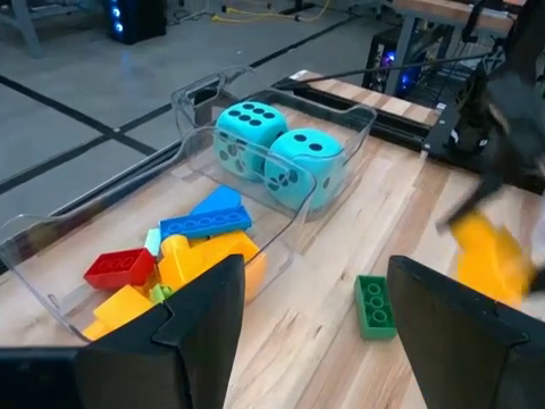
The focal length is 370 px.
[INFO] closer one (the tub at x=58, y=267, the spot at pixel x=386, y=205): The tub at x=58, y=267
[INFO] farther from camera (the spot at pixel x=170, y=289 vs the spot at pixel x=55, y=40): The spot at pixel x=55, y=40
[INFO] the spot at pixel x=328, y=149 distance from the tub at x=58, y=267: 34.1 cm
